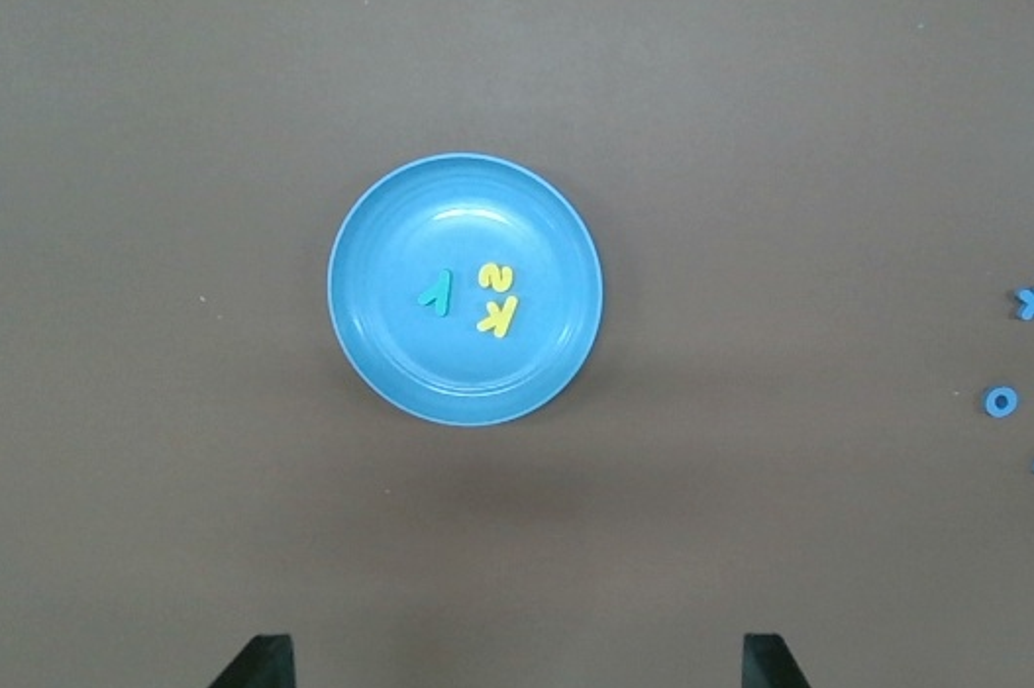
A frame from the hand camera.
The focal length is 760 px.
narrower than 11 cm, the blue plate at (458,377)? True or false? False.
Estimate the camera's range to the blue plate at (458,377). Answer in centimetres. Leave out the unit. 58
